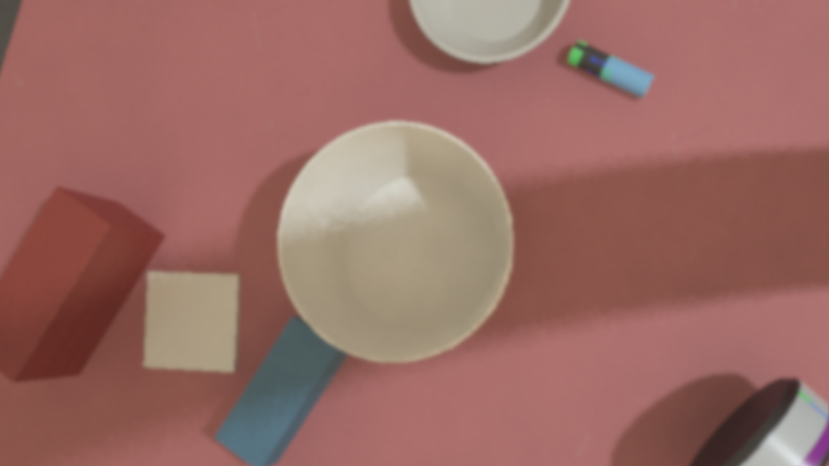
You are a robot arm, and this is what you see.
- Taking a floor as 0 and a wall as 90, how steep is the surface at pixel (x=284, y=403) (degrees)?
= 0
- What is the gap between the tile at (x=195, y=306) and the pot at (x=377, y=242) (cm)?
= 6.6
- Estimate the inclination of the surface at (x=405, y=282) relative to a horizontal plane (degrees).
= 0
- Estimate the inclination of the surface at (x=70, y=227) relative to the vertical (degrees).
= 90
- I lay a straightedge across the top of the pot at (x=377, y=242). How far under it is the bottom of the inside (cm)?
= 7.5
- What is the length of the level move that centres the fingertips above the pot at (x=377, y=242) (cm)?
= 11.2
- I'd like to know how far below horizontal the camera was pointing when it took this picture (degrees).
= 76
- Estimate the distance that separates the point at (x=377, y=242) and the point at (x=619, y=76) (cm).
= 17.6
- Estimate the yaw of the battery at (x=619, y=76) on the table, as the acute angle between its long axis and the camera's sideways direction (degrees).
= 28
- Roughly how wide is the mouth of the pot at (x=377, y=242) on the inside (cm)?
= 12.5
